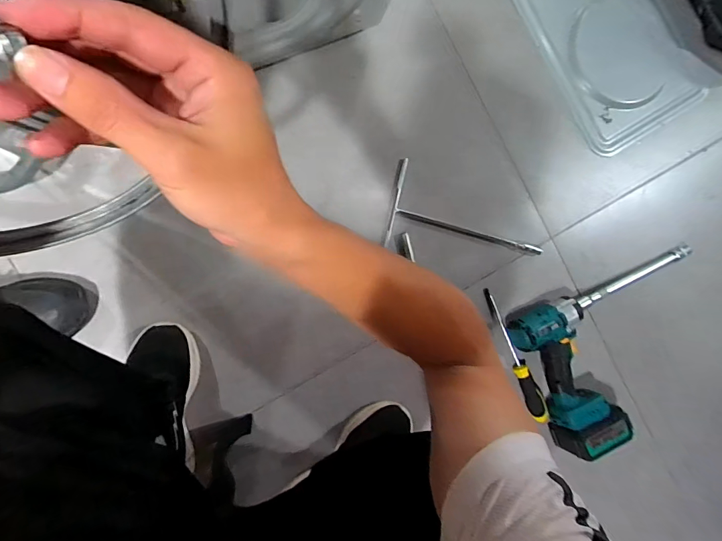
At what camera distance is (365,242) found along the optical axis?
0.250m

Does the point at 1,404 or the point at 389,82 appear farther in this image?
the point at 389,82

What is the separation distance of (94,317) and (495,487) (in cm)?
61.4

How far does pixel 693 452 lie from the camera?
74.8 centimetres

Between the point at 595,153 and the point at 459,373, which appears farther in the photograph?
the point at 595,153

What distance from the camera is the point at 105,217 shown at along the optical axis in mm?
272

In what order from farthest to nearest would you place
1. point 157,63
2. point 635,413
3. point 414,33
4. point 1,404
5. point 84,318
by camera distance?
point 635,413 > point 414,33 > point 84,318 > point 1,404 > point 157,63

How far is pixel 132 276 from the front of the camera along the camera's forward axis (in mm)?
631

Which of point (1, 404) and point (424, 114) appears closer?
point (1, 404)

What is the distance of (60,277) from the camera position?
609 mm

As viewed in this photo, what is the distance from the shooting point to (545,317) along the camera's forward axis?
0.673 metres

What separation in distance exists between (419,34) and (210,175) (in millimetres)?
637

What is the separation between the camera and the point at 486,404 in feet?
0.980

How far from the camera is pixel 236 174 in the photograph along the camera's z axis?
0.177m

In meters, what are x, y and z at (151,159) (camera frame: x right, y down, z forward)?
(-0.085, -0.045, 0.164)

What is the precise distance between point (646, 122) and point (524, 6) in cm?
31.8

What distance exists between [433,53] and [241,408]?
66.0 centimetres

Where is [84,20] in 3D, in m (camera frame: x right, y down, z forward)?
(-0.101, -0.091, 0.148)

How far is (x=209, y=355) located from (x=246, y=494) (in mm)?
217

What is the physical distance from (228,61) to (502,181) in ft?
2.018

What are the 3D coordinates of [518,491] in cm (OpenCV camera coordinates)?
(9.6, 13.5, 24.7)

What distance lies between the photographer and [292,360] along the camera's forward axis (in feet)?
2.222

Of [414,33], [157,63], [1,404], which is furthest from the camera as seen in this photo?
[414,33]
